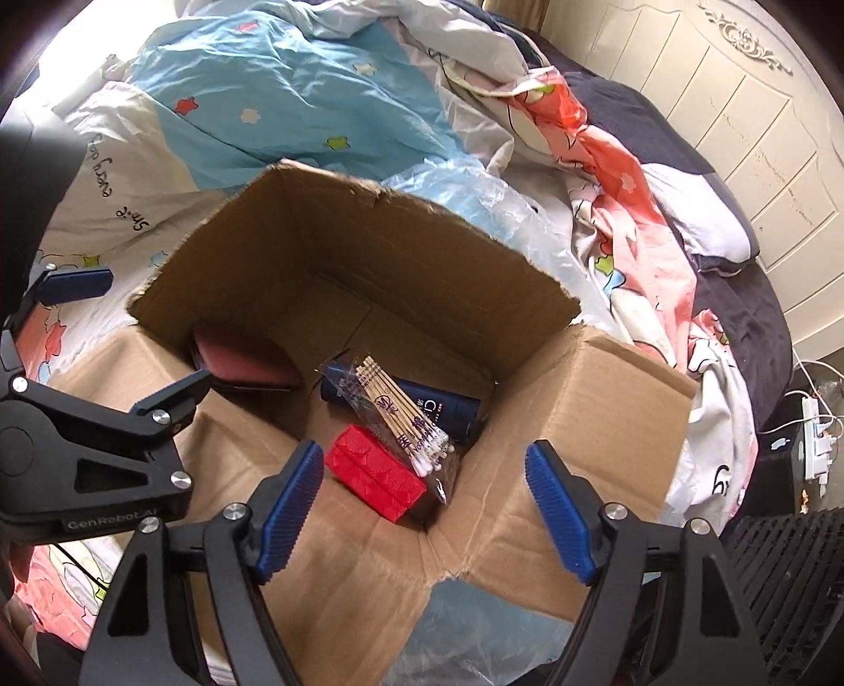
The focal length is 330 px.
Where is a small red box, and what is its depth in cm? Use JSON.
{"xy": [358, 460], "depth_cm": 21.1}
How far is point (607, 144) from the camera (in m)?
0.343
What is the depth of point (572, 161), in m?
0.373
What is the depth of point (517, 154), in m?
0.378
